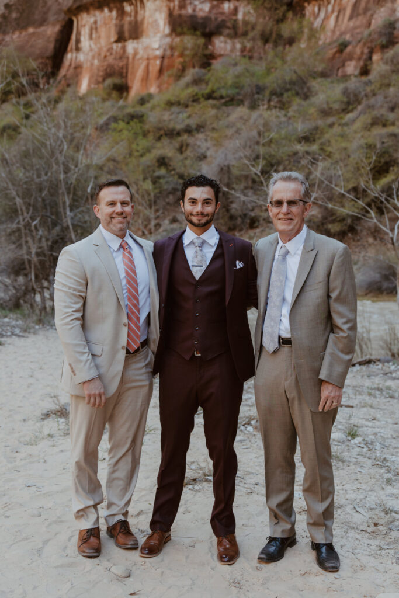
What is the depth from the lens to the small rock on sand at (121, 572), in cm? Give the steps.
Edge pixels: (110, 570), (130, 573)
Actual size parallel to the image plane ≈ 11.2 cm
Size in the image = √((130 − 110)² + (573 − 570)²) = 20 px
Focal length ≈ 510 px
Depth = focal length × actual size / size in the image = 510 × 11.2 / 20 = 285.6 cm
